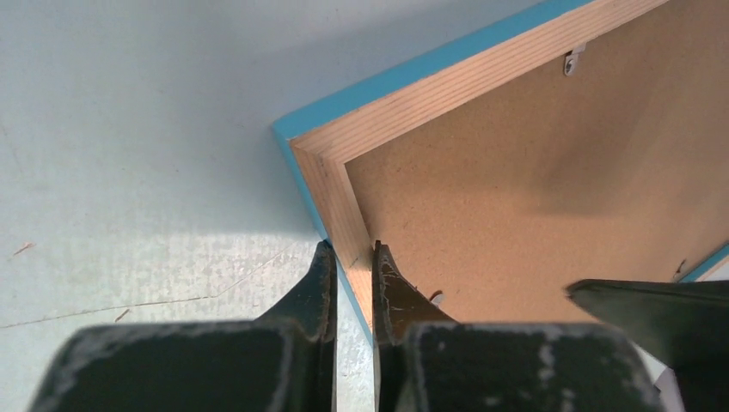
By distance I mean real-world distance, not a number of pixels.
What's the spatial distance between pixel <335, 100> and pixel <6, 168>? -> About 93 mm, straight-line.
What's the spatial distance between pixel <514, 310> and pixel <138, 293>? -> About 214 mm, straight-line.
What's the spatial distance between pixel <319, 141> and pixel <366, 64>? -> About 35 mm, straight-line.
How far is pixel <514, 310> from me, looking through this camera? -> The depth is 242 mm.
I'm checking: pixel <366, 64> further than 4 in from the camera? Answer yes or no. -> yes
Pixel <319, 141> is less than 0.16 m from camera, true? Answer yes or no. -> yes
